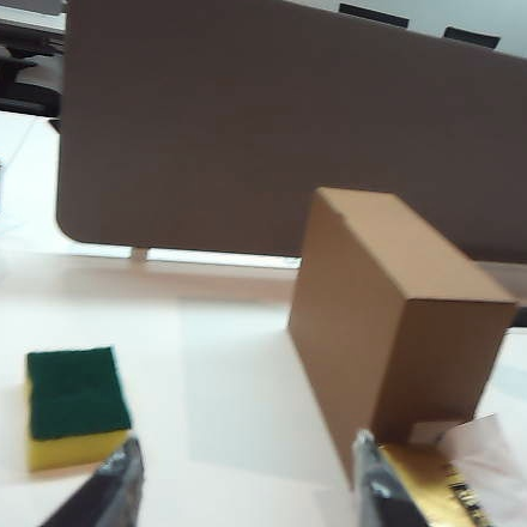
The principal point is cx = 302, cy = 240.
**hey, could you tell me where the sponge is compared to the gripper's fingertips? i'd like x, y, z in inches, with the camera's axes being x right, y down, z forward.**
(-6.2, 3.6, 12.2)

